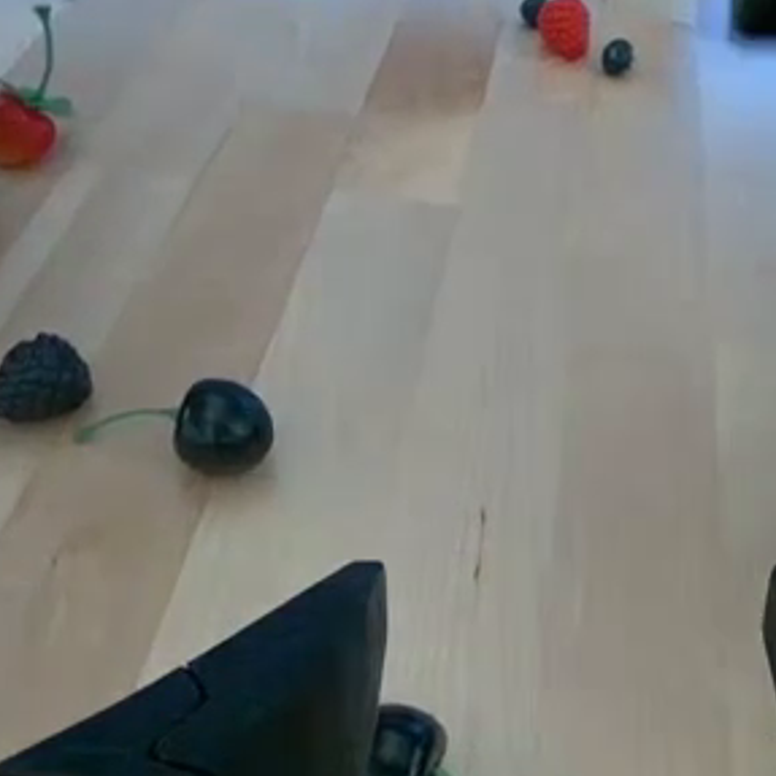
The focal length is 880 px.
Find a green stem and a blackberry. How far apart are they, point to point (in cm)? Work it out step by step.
Green stem: pixel (150, 412), depth ~ 24.8 cm
Blackberry: pixel (41, 385), depth ~ 23.3 cm
Gap in the image plane ~ 2.4 cm
Depth gap = 24.8 - 23.3 = 1.5 cm
Distance = sqrt(gap in the image plane**2 + depth gap**2) = sqrt(2.4**2 + 1.5**2) = 2.8 cm
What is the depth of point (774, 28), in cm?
18.4
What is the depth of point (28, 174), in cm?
30.5
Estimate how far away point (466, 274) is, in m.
0.297
